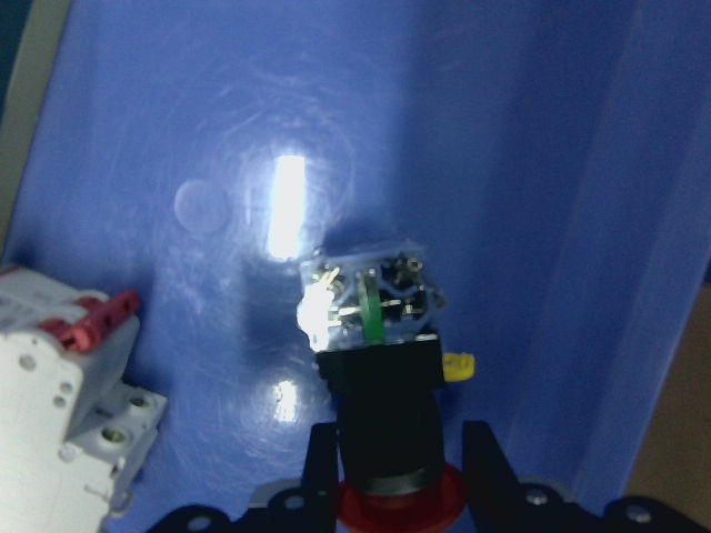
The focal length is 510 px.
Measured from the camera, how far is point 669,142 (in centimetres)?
15.2

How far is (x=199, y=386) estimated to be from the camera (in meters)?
0.17

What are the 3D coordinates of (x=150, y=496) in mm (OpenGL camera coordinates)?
(-76, -84, -185)

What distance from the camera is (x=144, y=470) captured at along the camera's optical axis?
18.2 centimetres

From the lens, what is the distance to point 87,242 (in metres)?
0.16

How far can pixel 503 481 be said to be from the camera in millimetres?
121

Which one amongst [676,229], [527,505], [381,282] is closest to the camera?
[527,505]

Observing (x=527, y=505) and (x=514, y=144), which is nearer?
(x=527, y=505)

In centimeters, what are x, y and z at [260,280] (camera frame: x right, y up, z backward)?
(-3.2, -0.5, -16.3)

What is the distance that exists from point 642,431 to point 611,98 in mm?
114

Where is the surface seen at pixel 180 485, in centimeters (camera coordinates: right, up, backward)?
(-6.5, -7.9, -18.4)

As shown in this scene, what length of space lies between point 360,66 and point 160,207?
73 millimetres

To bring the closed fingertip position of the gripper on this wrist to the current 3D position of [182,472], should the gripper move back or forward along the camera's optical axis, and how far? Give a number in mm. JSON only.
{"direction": "forward", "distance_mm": 22}

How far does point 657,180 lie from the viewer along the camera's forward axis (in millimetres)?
155

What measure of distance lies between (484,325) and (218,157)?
0.10 m

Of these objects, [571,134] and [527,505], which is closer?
[527,505]

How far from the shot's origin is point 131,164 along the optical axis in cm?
15.4

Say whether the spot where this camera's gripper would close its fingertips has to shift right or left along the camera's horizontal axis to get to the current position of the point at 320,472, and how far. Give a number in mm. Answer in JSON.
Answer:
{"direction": "left", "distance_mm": 22}

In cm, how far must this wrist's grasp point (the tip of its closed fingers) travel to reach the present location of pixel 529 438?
5.0

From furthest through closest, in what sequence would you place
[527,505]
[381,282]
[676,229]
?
[676,229] > [381,282] > [527,505]

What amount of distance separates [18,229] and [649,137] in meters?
0.19

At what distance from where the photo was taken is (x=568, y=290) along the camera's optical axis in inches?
6.45

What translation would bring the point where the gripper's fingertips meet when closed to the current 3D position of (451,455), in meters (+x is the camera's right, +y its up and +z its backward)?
(0.020, -0.008, -0.018)

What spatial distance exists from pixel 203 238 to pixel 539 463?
13.8 centimetres

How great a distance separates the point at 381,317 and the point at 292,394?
2.13 inches

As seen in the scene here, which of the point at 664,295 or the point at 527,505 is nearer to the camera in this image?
the point at 527,505

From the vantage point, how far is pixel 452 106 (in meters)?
0.15
